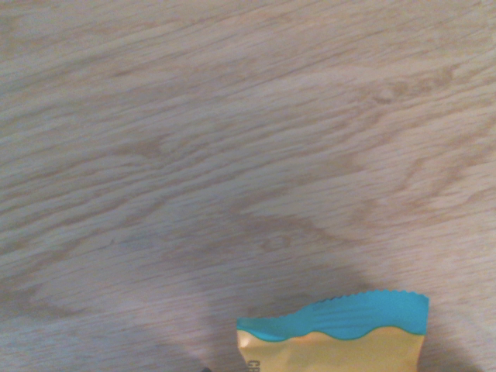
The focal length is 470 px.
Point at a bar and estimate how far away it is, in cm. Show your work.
Position in the image: (333, 337)
Edge pixels: (237, 330), (426, 330)
Apparent span = 426 - 237 = 189 px
True span ≈ 5.3 cm
Distance = focal length * true span / apparent span = 470 * 5.3 / 189 = 13.2 cm
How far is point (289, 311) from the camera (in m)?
0.148
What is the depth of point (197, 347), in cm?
14.8
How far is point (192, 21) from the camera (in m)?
0.156
